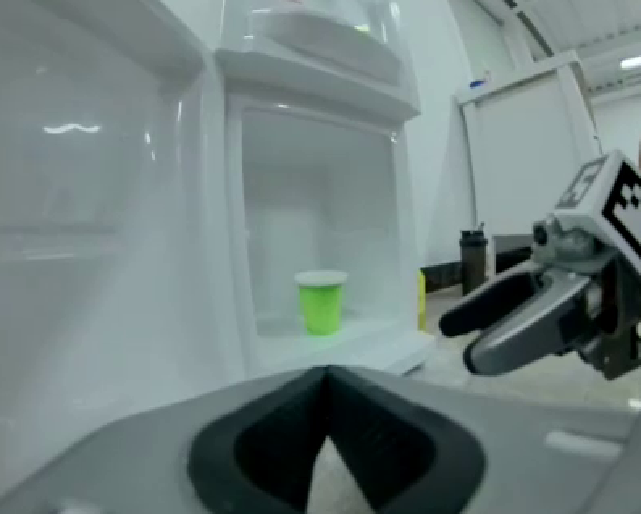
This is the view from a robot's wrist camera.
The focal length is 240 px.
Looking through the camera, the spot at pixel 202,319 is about 7.3 inches away.
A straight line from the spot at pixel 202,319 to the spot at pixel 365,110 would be 13.8 inches long.
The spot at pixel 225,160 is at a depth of 9.0 inches.
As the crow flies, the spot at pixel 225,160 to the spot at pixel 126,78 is 4.7 inches.
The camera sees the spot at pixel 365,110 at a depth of 13.0 inches.
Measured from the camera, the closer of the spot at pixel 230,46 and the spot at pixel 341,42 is the spot at pixel 230,46.
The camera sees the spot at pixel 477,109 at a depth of 33.9 inches.
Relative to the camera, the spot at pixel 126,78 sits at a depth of 5.1 inches.
